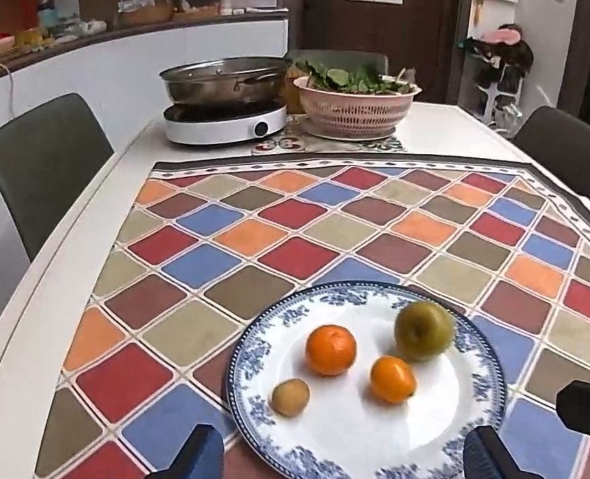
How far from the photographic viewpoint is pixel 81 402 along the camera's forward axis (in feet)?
0.98

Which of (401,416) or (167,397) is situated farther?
(167,397)

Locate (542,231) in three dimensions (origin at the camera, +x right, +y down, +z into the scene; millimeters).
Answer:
(347, -24, 528)

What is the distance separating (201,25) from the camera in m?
1.70

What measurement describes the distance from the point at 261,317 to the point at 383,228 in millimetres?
226

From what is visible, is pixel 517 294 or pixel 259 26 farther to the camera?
pixel 259 26

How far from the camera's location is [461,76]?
7.050 feet

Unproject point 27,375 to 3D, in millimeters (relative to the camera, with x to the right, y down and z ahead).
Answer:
(-252, 110, 321)

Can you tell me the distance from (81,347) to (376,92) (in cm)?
70.9

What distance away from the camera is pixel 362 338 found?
349 mm

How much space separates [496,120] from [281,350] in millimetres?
2082

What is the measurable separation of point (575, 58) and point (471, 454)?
2054 mm

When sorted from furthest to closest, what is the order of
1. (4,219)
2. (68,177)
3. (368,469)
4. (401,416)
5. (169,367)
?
(4,219), (68,177), (169,367), (401,416), (368,469)

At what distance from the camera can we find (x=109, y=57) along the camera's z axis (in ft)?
5.57

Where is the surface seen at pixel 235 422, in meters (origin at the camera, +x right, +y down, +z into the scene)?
(-0.043, 0.123, 0.269)

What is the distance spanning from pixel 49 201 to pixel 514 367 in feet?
2.70

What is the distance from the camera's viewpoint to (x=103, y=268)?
0.46 metres

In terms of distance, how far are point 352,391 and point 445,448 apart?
0.08 meters

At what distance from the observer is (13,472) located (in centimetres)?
23.6

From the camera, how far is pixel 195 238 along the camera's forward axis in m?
0.51

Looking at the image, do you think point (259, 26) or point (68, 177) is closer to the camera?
point (68, 177)

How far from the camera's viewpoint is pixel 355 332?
35.6 centimetres

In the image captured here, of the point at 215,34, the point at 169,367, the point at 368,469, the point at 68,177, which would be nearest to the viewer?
the point at 368,469
